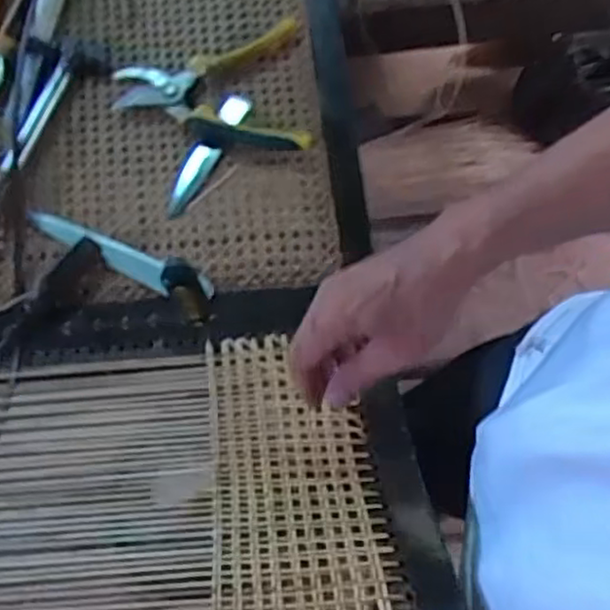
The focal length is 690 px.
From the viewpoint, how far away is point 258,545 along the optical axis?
0.45m

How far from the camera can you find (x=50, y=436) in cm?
52.0

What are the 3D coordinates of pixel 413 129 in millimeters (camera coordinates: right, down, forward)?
(218, -353, 1429)

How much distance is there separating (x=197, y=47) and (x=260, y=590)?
503 mm

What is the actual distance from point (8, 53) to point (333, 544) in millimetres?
539

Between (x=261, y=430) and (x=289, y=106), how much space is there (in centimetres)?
31.0

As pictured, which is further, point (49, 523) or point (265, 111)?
point (265, 111)

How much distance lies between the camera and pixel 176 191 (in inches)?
24.77

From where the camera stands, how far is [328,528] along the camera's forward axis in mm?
464

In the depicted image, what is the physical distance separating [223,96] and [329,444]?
33.9cm

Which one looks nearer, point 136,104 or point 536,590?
point 536,590

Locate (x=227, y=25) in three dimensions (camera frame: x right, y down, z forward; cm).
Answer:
(-7.7, -27.4, 68.8)

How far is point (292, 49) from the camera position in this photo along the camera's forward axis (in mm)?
678

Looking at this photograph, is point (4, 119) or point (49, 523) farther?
point (4, 119)

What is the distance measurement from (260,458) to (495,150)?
3.562 ft

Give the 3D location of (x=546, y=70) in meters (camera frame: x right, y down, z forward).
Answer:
(0.479, -0.465, 1.429)

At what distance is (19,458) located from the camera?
505 mm

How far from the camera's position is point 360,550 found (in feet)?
1.47

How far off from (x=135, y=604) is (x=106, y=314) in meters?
0.26

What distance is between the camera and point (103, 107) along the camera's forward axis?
2.148ft

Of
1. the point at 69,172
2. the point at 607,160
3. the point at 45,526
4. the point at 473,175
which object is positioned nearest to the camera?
the point at 607,160

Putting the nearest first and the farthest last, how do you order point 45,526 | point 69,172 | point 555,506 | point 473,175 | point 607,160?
point 555,506, point 607,160, point 45,526, point 69,172, point 473,175

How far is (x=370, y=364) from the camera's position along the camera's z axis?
448 millimetres
